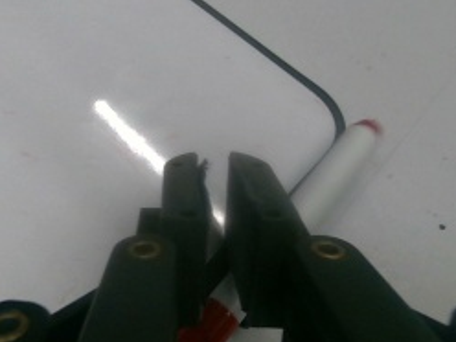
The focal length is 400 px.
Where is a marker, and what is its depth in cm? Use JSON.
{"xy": [319, 192], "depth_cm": 12.4}
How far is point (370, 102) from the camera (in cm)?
14.9
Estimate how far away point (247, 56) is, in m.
0.15
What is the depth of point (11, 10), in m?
0.14
